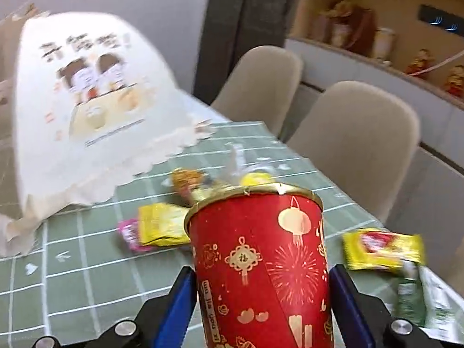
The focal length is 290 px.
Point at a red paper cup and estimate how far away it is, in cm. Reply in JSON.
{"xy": [264, 298], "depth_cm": 9.3}
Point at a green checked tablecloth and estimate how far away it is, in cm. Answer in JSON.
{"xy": [29, 308], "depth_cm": 18.4}
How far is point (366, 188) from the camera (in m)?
0.90
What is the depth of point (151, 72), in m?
0.43
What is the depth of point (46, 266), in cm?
22.5
